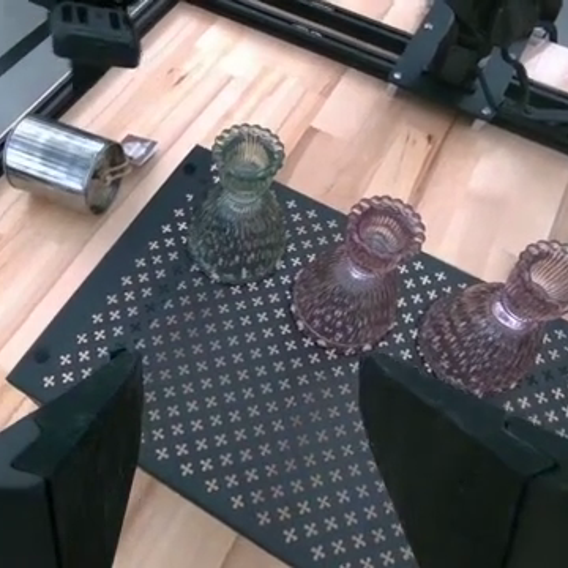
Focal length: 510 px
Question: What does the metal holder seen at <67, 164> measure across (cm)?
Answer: 7.1 centimeters

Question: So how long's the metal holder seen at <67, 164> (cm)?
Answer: 11.3 centimeters

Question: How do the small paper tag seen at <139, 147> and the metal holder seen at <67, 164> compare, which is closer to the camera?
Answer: the metal holder

